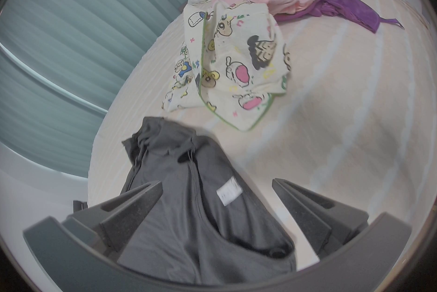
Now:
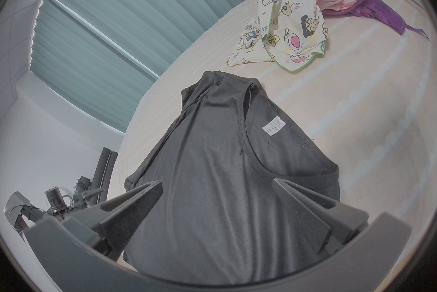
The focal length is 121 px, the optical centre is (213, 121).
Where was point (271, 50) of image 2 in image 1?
[210, 95]
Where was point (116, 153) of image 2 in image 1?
[86, 203]
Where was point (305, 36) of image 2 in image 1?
[256, 67]
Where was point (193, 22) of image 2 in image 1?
[132, 45]
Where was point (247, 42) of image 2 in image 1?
[181, 79]
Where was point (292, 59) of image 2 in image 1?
[241, 103]
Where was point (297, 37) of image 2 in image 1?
[245, 67]
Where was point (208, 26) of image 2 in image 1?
[148, 47]
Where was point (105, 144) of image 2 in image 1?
[72, 196]
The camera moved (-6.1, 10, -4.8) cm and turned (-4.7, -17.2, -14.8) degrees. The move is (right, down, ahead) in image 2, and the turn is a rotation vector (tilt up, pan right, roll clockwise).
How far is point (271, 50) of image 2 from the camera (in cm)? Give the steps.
Same point in image 1: (210, 95)
Lens distortion: too large to triangulate
Depth by eye ≈ 20.9 cm
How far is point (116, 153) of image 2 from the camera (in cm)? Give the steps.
Same point in image 1: (86, 203)
Lens distortion: too large to triangulate
Depth by eye ≈ 189.1 cm
